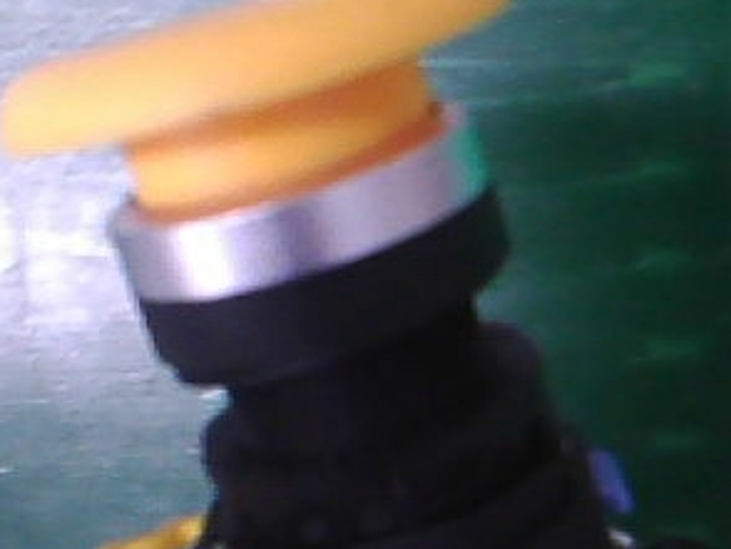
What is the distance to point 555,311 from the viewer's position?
195 millimetres

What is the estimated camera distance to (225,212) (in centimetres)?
8.4

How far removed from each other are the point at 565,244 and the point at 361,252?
115 millimetres

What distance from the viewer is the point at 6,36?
203mm

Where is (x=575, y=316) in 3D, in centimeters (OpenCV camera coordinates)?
(3.4, 0.7, 19.4)

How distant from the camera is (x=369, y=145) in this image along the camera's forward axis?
8.6 cm

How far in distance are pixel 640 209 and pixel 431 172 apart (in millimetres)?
113

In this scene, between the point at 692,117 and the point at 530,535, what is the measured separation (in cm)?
11.8

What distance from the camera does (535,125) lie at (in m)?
0.194

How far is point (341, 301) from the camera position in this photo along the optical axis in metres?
0.084

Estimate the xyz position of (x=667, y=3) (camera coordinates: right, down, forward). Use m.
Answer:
(0.047, -0.042, 0.191)

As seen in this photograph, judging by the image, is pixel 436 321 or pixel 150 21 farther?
pixel 150 21

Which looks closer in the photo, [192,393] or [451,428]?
[451,428]

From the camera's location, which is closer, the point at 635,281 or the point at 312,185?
the point at 312,185

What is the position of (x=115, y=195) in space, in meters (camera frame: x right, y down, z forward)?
(-0.040, -0.013, 0.202)

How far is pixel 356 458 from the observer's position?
0.088 m

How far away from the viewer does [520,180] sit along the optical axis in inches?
7.65

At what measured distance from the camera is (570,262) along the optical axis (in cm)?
19.4

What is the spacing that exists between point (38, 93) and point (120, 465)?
0.130 metres

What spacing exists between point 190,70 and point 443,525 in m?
0.036
